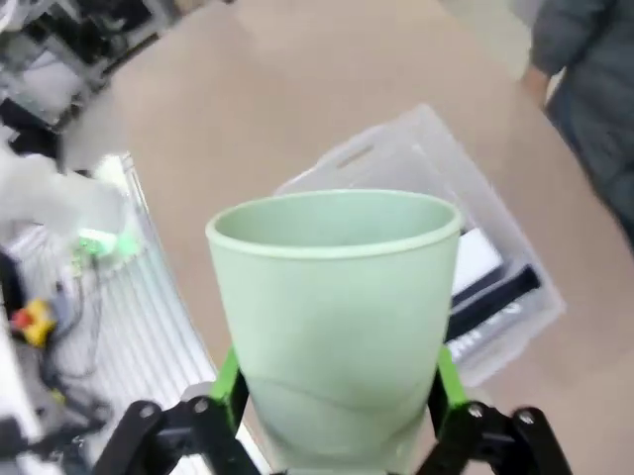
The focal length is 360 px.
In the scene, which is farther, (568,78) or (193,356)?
(193,356)

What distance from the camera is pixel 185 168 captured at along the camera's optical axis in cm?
50.8

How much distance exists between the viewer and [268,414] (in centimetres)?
10.7

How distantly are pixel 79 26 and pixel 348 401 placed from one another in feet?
7.170

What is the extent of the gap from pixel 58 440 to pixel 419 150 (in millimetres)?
883

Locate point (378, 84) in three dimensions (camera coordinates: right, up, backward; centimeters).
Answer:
(9.0, 23.7, -48.3)

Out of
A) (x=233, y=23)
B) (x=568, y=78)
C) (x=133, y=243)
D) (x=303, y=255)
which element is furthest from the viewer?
(x=133, y=243)

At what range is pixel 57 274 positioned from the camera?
2.172 ft

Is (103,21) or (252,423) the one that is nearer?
(252,423)

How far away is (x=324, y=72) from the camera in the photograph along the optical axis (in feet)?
1.647

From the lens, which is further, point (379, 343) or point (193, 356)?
point (193, 356)

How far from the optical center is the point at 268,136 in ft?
1.623

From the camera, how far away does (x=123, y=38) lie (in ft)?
5.262

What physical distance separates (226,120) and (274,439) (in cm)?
49.4

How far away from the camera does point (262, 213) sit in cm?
13.3

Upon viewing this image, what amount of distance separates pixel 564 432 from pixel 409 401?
17.25 inches

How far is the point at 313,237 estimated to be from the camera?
14.5cm

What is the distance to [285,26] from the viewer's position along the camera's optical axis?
1.757 ft

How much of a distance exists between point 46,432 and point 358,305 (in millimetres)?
859

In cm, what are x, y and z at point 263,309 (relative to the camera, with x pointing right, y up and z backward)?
(-1.3, -1.6, -8.7)

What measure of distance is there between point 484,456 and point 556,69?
55.5 cm

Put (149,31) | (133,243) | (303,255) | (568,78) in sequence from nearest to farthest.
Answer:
(303,255), (568,78), (133,243), (149,31)

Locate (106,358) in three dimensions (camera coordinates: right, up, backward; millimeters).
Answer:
(-435, -232, -621)
